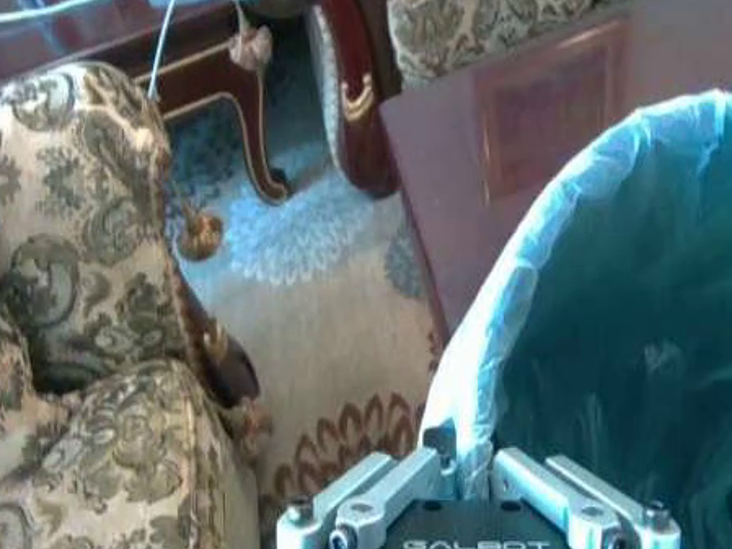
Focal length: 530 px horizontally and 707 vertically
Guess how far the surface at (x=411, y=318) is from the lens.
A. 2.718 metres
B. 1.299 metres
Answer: B
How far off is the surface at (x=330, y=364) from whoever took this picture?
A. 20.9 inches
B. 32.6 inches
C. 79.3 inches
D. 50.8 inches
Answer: D
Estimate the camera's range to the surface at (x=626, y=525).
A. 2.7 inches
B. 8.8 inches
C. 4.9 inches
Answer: C
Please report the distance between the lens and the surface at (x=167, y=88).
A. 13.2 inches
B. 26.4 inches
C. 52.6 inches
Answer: C
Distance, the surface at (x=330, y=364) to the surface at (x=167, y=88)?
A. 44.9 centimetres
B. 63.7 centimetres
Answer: B
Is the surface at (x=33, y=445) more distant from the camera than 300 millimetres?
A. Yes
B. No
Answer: A
